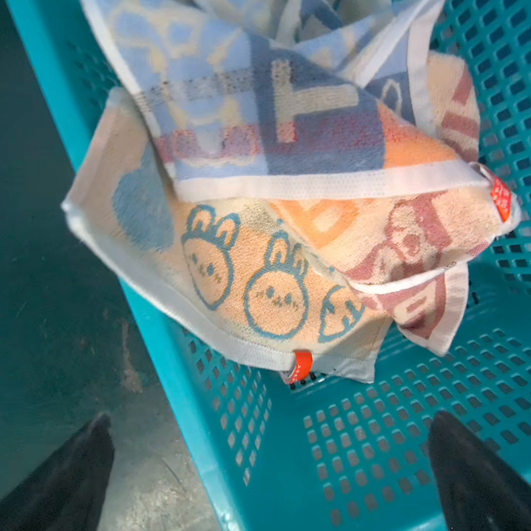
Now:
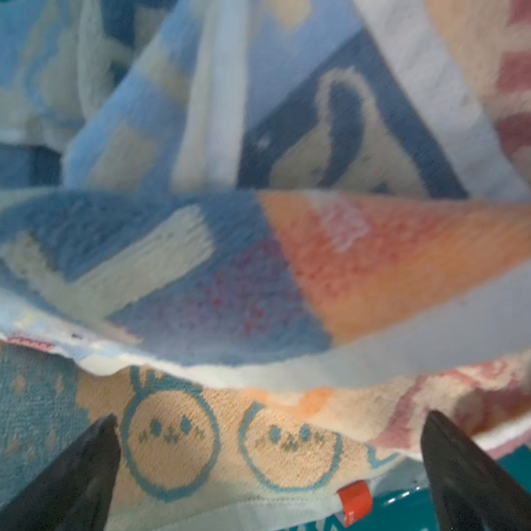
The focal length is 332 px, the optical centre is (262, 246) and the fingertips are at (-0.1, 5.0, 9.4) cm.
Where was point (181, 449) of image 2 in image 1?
[205, 282]
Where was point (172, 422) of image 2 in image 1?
[203, 263]
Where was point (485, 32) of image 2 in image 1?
[443, 99]
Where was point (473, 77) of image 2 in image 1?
[435, 115]
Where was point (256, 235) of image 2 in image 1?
[373, 107]
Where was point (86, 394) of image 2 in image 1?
[171, 207]
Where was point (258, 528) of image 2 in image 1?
[239, 357]
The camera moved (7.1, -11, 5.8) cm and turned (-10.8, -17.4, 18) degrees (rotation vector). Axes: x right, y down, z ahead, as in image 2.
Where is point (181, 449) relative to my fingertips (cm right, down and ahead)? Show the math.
Same point in image 1: (205, 282)
Lens distortion: small
With the camera's turn undone = (205, 282) rotated by (10.8, 17.4, -18) degrees = (309, 220)
Shift in y = 220 - 449 = -229 px
Pixels from centre = 220 - 246 = -26 px
Depth = (focal length × move down - pixels from centre × move ahead) / shift = (332 × (-11) - (-26) × 5.8) / (-229) = (-3652 - (-150.8)) / (-229) = -3501.2 / (-229) = 15.3 cm
Right of the camera ≈ -3.7 cm
Down from the camera ≈ 8.8 cm
From the fingertips = (right, down, depth) - fingertips = (-3.7, 8.8, 15.3) - (-0.1, 5.0, 9.4) = (-3.6, 3.8, 5.9) cm
Would the fingertips close on that exact spot? no
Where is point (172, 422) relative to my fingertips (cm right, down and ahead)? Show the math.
Same point in image 1: (203, 263)
Lens distortion: small
With the camera's turn undone = (203, 263) rotated by (10.8, 17.4, -18) degrees = (302, 202)
Shift in y = 202 - 422 = -220 px
Pixels from centre = 202 - 246 = -44 px
Depth = (focal length × move down - pixels from centre × move ahead) / shift = (332 × (-11) - (-44) × 5.8) / (-220) = (-3652 - (-255.2)) / (-220) = -3396.8 / (-220) = 15.4 cm
Right of the camera ≈ -4.2 cm
Down from the camera ≈ 7.7 cm
From the fingertips = (right, down, depth) - fingertips = (-4.2, 7.7, 15.4) - (-0.1, 5.0, 9.4) = (-4.1, 2.7, 6.0) cm
Would the fingertips close on that exact spot? no
